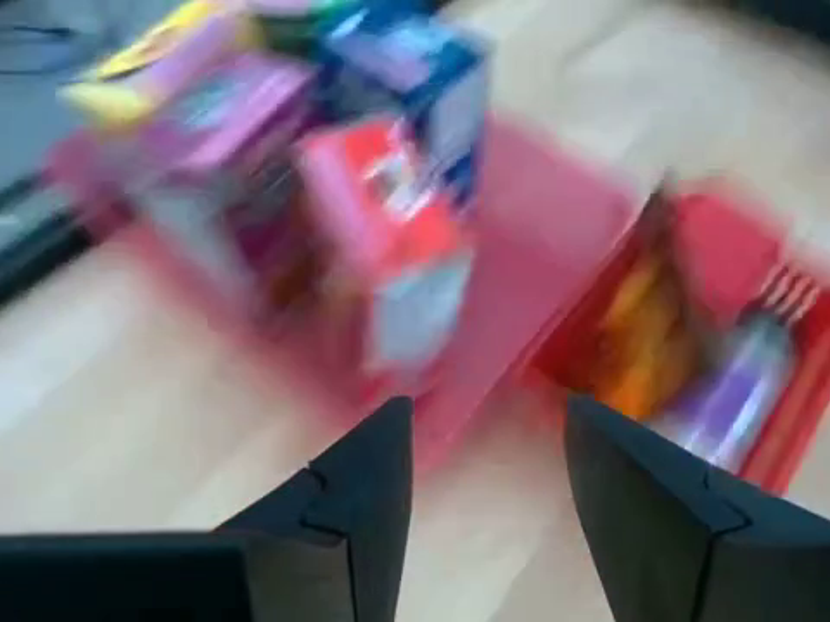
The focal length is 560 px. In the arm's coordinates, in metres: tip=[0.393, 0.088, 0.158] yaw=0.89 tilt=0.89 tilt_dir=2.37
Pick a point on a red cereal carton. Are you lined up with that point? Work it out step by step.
Red cereal carton: at (400, 253)
Where the gripper would land if it went straight down: (418, 547)
Error right in the image ≈ -0.017 m
Error up in the image ≈ 0.069 m
Image right, in the arm's axes = (cos(yaw), sin(yaw)) = (cos(0.89), sin(0.89)) = (0.629, 0.777)
Image up, in the arm's axes = (-sin(yaw), cos(yaw)) = (-0.777, 0.629)
Move = error right · image right + error up · image up = -0.017 · (0.629, 0.777) + 0.069 · (-0.777, 0.629) = (-0.064, 0.030) m
Goal = tip + move = (0.393, 0.088) + (-0.064, 0.030) = (0.329, 0.118) m
Distance to move = √((-0.064)² + 0.030²) = 0.071 m
Lined up (within 0.02 m)? 0.071 ≥ 0.02, so no
